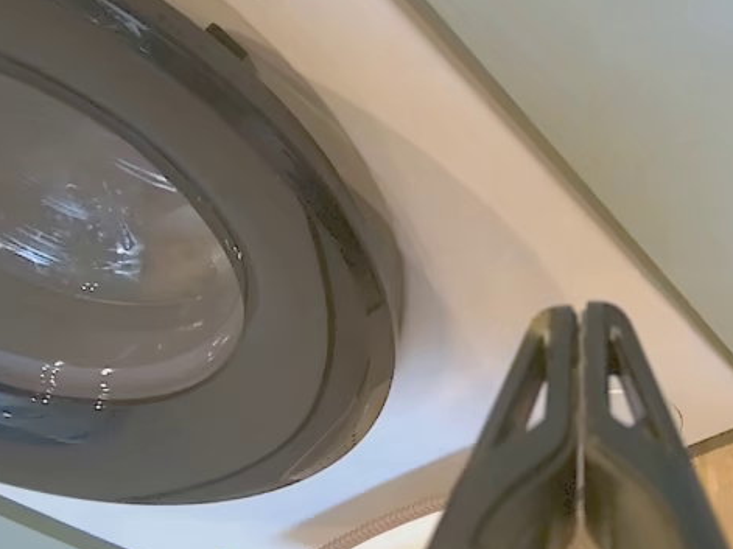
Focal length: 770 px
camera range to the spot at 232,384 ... 55.7 cm
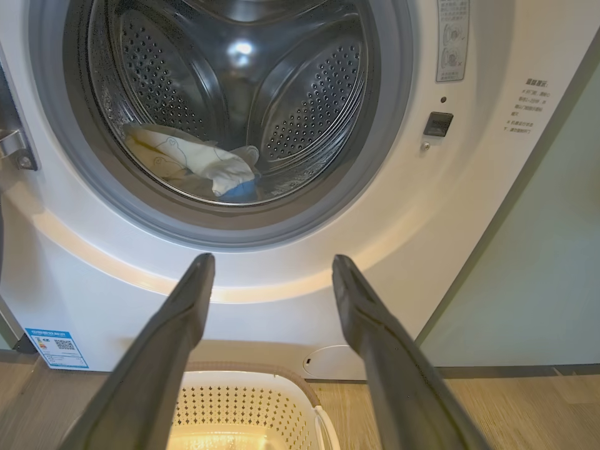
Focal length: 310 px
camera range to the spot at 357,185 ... 32.5 cm
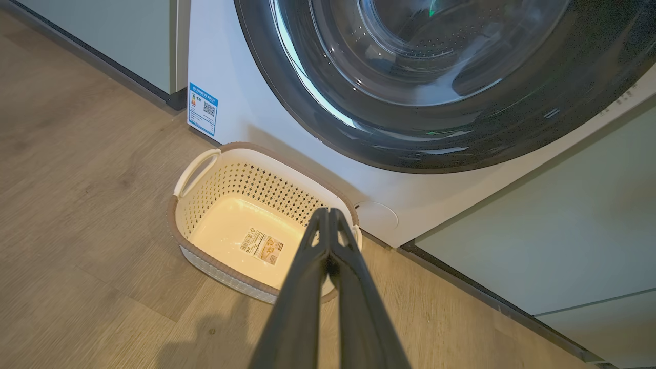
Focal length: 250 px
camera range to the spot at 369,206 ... 57.0 cm
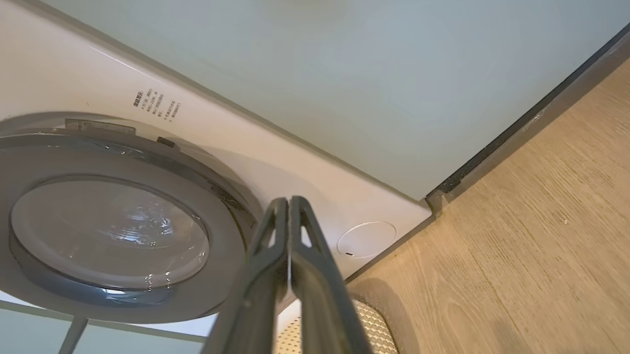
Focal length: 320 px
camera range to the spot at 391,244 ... 61.7 cm
